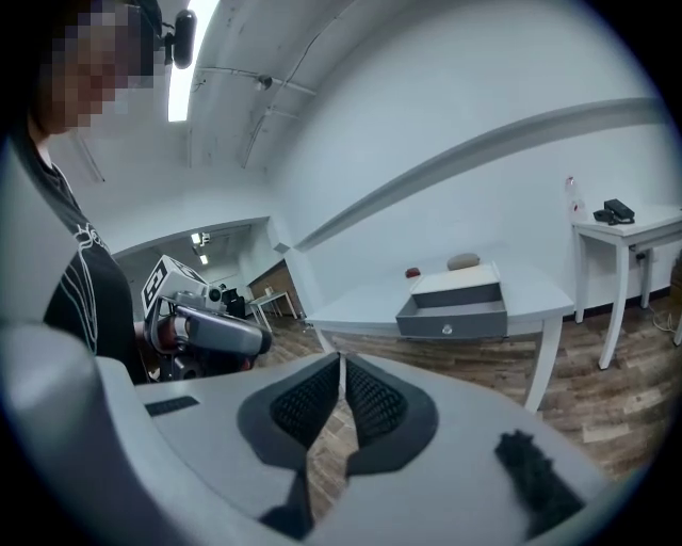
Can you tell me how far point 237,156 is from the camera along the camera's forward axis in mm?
2042

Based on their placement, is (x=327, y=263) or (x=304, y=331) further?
(x=304, y=331)

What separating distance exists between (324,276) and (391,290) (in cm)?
168.5

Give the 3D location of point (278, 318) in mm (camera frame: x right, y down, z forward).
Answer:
(-1706, 1248, 4070)

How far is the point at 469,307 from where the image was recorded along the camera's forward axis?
0.339 metres

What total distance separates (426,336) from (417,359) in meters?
1.106

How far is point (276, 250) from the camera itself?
2604 millimetres

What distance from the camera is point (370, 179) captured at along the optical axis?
4.265 feet

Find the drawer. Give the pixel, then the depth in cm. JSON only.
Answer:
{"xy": [451, 317], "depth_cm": 27.5}

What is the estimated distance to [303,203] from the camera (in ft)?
6.600

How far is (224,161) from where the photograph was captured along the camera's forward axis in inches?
76.83

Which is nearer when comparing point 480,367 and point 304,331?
point 480,367

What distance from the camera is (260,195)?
7.626ft

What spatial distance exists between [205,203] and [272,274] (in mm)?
2283

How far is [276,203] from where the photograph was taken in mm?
2461

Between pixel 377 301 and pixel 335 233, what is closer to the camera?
pixel 377 301

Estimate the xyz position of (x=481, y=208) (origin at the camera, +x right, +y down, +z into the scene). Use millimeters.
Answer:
(1004, -459, 906)

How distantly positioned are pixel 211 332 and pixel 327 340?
0.768 meters
